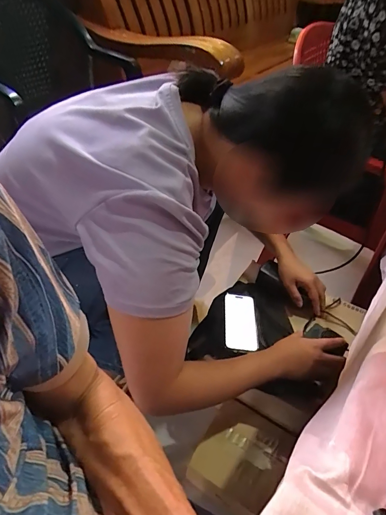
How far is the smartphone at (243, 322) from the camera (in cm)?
79.3
